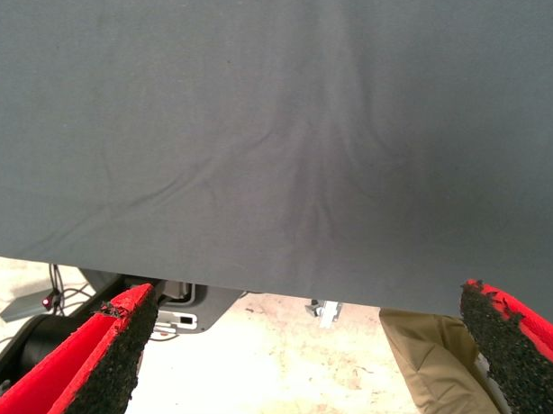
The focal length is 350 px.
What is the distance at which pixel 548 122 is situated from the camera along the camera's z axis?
0.236 meters

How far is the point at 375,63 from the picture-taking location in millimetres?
225

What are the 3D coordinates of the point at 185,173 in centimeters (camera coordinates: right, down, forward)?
(-7.0, -2.6, 26.7)

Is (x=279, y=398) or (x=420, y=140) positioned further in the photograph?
(x=279, y=398)

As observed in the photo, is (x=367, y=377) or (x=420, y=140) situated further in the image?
(x=367, y=377)

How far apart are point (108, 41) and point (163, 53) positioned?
0.121 feet

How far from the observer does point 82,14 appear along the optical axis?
22.1 centimetres

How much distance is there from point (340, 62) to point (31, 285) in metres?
1.709

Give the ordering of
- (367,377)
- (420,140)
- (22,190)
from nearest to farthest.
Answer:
(420,140) < (22,190) < (367,377)

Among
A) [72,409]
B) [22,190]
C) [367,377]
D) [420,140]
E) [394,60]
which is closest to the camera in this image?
[72,409]

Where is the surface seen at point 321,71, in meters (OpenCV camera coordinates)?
(0.031, -0.091, 0.229)

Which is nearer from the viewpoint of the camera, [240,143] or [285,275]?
[240,143]

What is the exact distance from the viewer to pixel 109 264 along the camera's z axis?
308 mm

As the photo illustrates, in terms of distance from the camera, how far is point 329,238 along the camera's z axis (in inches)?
11.28

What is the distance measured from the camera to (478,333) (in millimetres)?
90

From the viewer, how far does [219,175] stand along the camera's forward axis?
10.49 inches

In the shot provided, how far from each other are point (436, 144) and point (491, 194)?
0.063 meters

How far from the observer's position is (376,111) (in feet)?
0.785

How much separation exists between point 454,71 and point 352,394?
1761 millimetres

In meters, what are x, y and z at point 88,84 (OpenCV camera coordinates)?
(-0.131, -0.086, 0.240)

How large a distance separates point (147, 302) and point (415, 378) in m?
1.242

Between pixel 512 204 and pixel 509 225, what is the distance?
0.060 ft

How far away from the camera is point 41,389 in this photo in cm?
6.4
